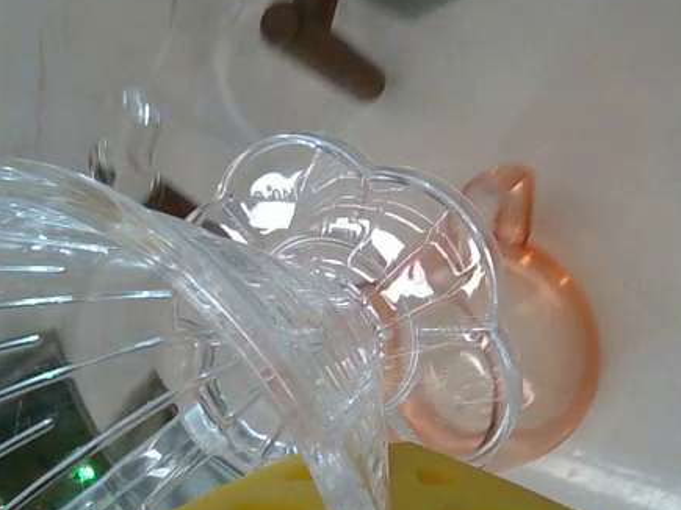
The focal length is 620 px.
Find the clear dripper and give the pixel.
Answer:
[77,349]

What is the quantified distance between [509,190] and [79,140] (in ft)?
1.02

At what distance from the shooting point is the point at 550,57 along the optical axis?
0.857 ft

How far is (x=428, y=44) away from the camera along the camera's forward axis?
29.2 cm

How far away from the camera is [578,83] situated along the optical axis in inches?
10.05

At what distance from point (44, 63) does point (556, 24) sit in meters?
0.37

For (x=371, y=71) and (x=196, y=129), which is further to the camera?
(x=196, y=129)

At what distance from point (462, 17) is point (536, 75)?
4.6 centimetres

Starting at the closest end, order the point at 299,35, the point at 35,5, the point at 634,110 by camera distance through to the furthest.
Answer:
1. the point at 299,35
2. the point at 634,110
3. the point at 35,5

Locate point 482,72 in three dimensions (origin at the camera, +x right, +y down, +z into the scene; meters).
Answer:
(0.065, -0.083, 0.278)

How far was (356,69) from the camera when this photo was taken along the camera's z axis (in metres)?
0.26

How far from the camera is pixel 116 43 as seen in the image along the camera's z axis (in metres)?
0.41

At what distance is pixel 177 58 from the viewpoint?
1.257 ft

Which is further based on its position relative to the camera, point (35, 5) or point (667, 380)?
point (35, 5)

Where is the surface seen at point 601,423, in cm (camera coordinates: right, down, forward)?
(11.1, 7.2, 25.6)

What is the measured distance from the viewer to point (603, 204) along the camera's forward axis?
0.25 m

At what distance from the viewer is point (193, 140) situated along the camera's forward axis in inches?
14.92

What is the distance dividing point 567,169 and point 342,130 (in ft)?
0.39
